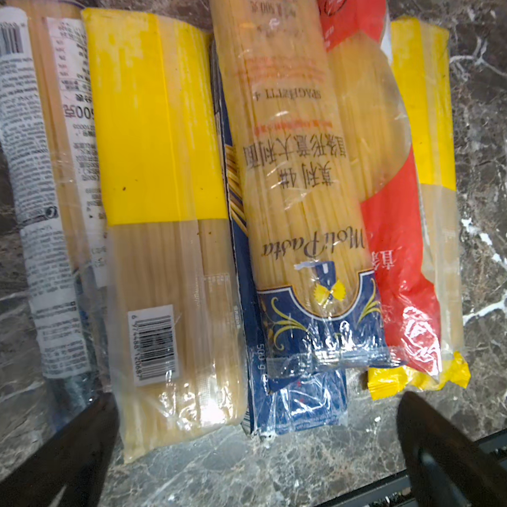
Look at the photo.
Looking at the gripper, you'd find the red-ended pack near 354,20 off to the right in this shot.
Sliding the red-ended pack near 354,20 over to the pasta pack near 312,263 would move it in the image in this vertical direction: down.
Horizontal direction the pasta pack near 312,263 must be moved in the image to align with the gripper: left.
